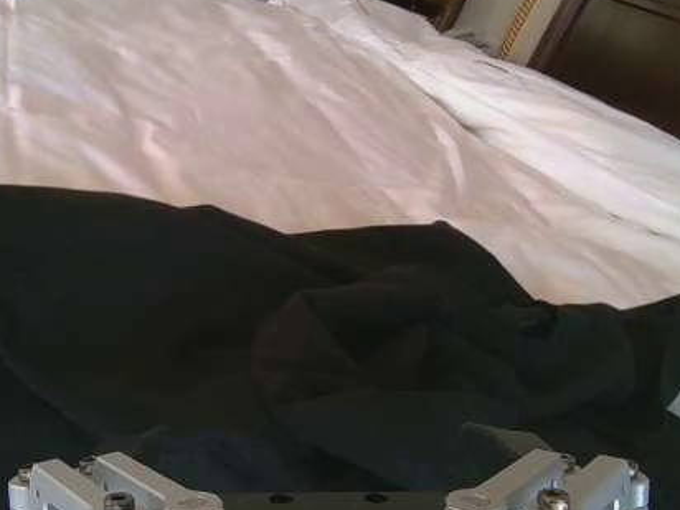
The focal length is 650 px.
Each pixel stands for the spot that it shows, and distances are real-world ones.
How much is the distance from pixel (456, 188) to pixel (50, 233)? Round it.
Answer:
That's roughly 63 cm.
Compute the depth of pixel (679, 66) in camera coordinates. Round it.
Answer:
204 cm from the camera.
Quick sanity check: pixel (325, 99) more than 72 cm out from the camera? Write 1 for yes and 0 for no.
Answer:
1
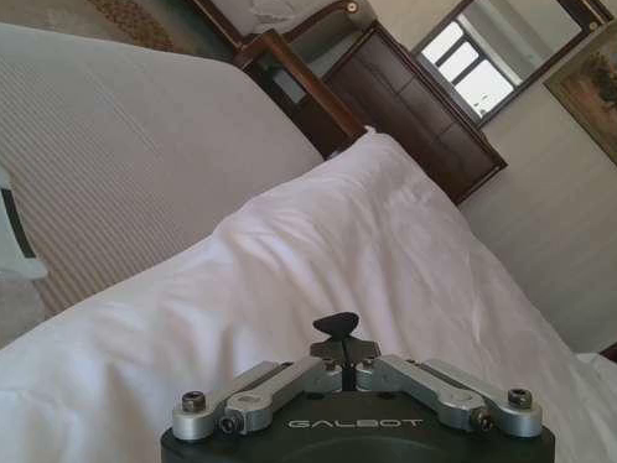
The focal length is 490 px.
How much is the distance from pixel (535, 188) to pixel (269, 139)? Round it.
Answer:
That's roughly 269 cm.
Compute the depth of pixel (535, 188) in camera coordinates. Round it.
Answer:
336 cm from the camera.
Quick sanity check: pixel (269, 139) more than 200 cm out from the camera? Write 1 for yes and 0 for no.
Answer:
0
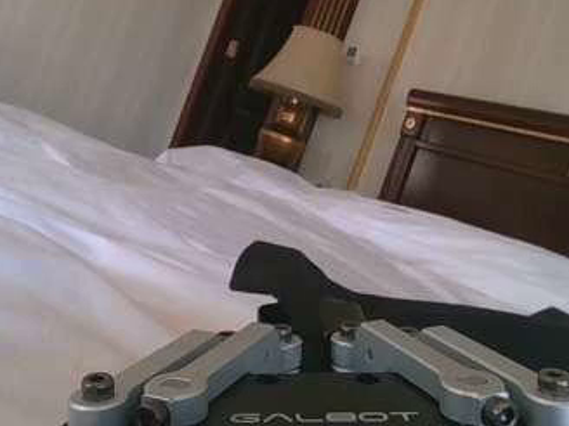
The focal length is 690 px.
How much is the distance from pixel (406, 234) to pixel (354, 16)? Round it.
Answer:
That's roughly 205 cm.
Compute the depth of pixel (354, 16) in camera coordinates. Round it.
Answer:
322 cm from the camera.
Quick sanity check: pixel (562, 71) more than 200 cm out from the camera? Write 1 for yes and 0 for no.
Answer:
1
